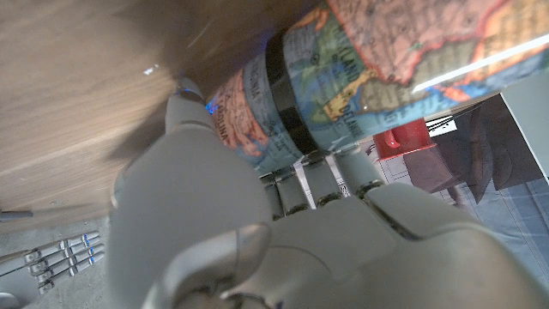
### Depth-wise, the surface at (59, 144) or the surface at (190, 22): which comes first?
the surface at (190, 22)

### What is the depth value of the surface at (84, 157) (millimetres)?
187 mm

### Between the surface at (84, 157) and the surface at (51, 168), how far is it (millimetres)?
39 mm

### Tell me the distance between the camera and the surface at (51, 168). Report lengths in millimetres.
192 mm

